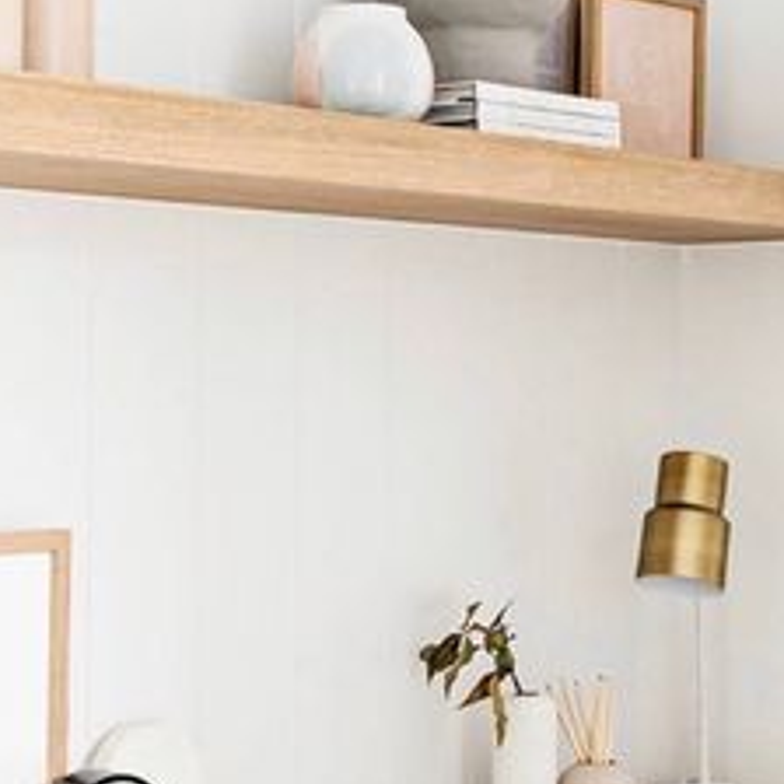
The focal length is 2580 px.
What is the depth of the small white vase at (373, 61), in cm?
234.8
